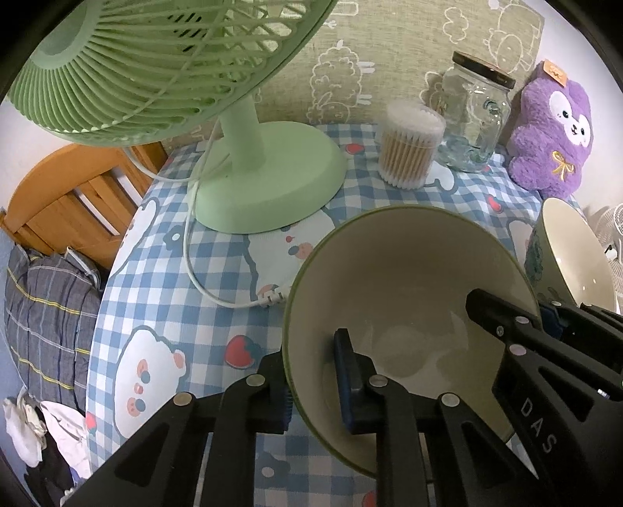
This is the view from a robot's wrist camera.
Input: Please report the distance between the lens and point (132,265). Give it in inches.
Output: 7.5 in
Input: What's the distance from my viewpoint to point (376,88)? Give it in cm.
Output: 22.7 cm
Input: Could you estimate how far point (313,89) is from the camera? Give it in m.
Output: 0.233 m
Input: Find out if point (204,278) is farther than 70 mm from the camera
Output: yes
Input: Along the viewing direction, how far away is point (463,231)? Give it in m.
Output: 0.109 m
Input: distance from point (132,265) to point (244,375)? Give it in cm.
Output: 16.2 cm
